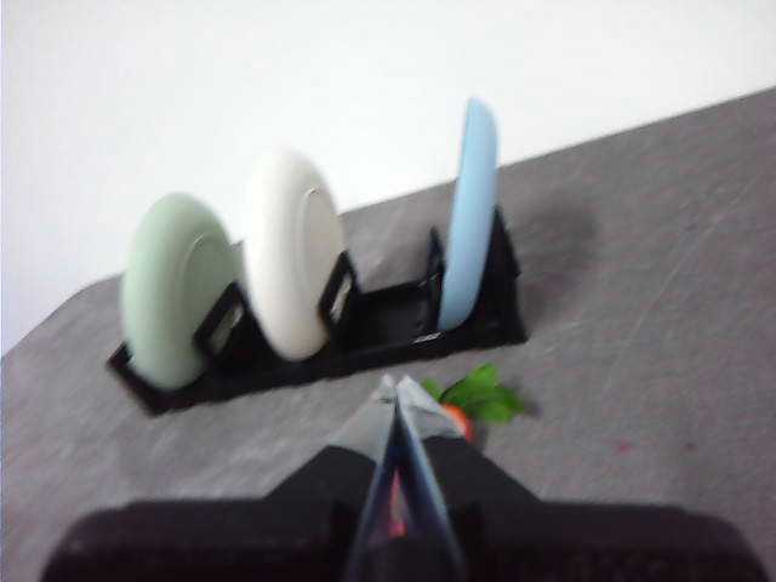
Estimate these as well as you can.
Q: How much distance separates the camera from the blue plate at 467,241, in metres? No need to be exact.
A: approx. 0.39 m
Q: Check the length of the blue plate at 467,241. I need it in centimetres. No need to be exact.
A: approx. 17 cm
